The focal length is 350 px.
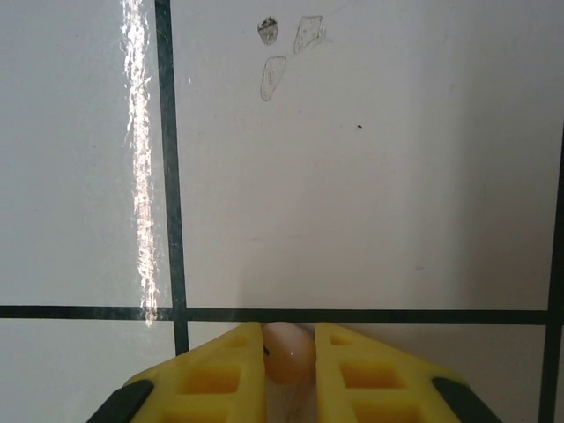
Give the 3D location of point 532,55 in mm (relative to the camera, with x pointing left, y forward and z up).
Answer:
(-60, 82, 38)

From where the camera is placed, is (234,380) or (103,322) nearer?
(234,380)

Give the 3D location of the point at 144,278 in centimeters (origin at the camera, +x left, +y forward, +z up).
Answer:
(3.8, 9.7, -1.8)

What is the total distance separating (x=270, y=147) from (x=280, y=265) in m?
0.031

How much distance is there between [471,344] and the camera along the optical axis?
93mm

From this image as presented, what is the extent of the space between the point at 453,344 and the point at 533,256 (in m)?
0.031

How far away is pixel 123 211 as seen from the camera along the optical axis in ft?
0.311

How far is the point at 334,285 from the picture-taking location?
9.3 cm

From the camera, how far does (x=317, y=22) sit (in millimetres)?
84

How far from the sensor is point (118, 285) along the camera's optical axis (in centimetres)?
9.8

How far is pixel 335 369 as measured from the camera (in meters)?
0.067

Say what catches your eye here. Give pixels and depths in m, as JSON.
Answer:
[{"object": "pale pink earbud", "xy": [286, 348], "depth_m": 0.087}]

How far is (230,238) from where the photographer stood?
9.3 centimetres

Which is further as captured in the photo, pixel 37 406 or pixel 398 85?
pixel 37 406

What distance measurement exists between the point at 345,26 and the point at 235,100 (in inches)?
1.26

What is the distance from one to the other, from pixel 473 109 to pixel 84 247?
10.9 centimetres

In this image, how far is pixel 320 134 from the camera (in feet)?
0.288
